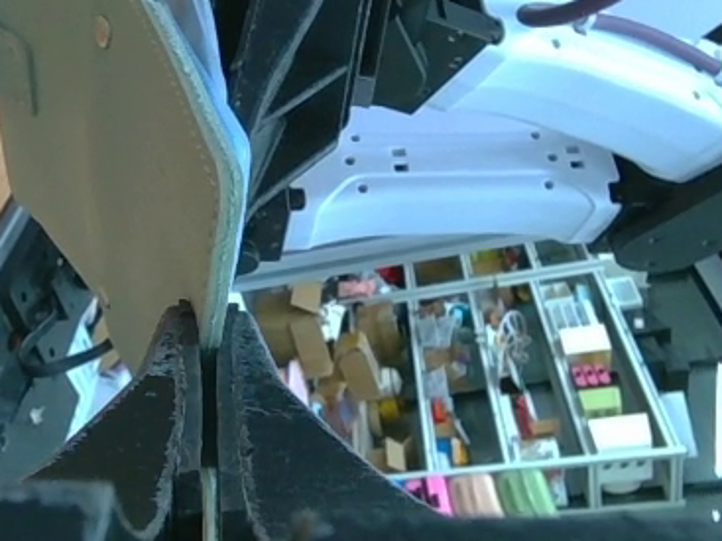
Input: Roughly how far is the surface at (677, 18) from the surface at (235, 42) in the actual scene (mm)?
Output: 641 mm
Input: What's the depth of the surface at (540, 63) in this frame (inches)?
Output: 15.5 in
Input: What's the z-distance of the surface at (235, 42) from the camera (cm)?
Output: 21.0 cm
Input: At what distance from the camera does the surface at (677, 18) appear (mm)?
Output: 757 mm
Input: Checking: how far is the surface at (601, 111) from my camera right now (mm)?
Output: 436 mm
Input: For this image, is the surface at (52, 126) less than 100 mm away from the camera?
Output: No
